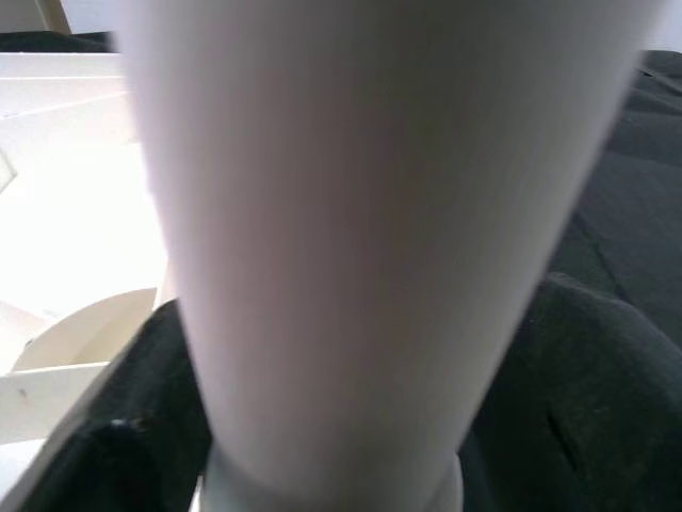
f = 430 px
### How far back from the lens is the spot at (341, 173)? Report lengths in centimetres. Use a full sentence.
The distance between the lens and the spot at (341, 173) is 4.2 cm.

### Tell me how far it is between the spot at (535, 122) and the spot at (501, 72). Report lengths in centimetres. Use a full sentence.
Between the spot at (535, 122) and the spot at (501, 72), the distance is 0.8 cm.

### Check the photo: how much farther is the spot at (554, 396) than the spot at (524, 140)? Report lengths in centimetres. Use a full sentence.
In this image, the spot at (554, 396) is behind the spot at (524, 140) by roughly 2.4 cm.

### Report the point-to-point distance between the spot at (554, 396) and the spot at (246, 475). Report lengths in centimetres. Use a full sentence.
The segment joining the spot at (554, 396) and the spot at (246, 475) has a length of 4.9 cm.

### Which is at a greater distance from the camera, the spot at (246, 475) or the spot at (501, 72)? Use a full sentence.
Of the spot at (246, 475) and the spot at (501, 72), the more remote from the camera is the spot at (246, 475).

